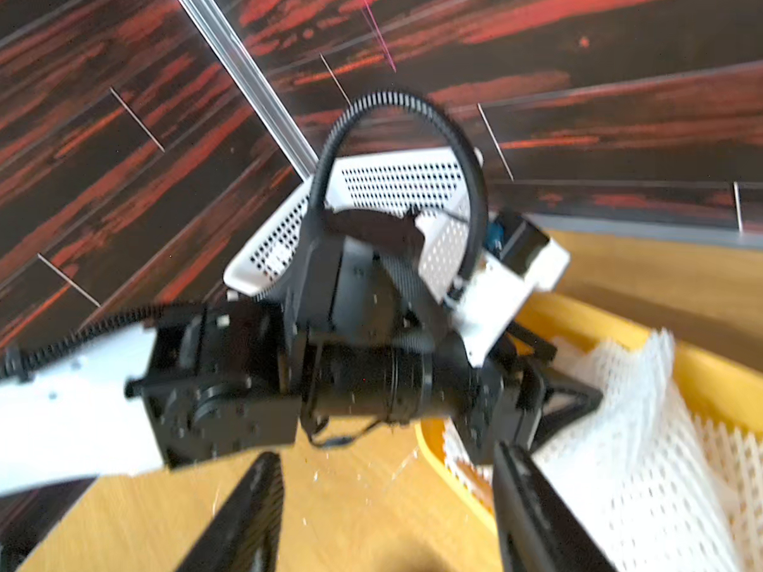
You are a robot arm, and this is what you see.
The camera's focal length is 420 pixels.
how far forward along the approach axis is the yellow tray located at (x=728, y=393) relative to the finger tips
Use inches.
5.1 in
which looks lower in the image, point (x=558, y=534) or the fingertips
point (x=558, y=534)
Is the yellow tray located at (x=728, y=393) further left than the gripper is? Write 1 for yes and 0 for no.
0
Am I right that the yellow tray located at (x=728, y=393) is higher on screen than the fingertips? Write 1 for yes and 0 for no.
1
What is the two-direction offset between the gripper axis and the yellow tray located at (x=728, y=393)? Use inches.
right by 8.4 in, then down by 4.5 in
